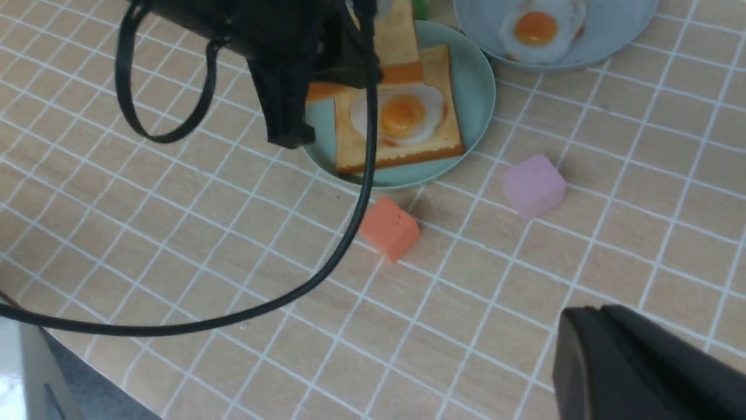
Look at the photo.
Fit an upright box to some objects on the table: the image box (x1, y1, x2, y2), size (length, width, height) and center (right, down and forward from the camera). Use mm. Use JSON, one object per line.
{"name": "pink cube", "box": [502, 155, 566, 222], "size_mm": [41, 38, 34], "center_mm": [126, -13, 418]}
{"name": "orange cube", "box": [359, 197, 420, 263], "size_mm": [39, 36, 34], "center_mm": [13, 19, 430]}

